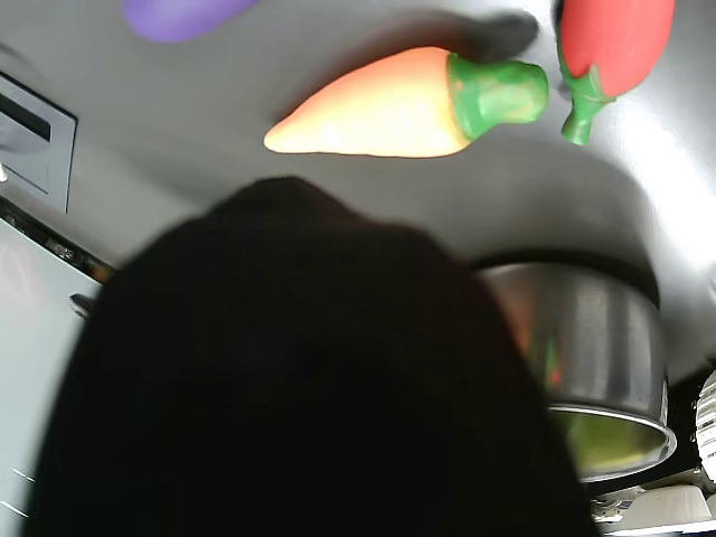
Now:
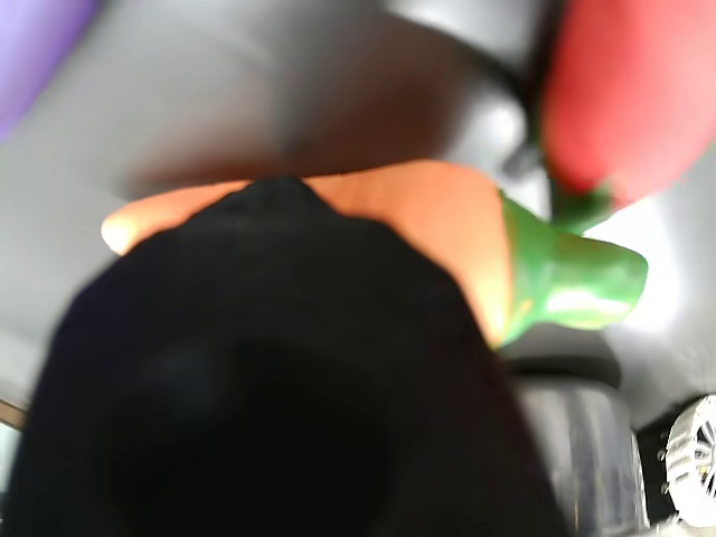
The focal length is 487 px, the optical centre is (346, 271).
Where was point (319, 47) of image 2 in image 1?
out of view
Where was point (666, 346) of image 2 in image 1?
[696, 271]
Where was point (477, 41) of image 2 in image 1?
out of view
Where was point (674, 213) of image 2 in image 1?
[681, 128]
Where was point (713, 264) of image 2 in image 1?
out of view
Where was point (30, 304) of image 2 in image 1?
[191, 151]
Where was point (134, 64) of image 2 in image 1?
out of view
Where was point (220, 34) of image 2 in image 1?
out of view
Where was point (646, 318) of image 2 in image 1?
[673, 230]
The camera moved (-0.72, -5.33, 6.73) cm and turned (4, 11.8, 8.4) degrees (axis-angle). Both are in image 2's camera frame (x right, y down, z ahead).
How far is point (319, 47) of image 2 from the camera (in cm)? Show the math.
Same point in image 1: out of view, so can't triangulate
Depth: about 9.9 cm
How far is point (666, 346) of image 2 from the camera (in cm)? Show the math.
Same point in image 1: (696, 271)
Lens distortion: too large to triangulate
Depth: about 21.8 cm
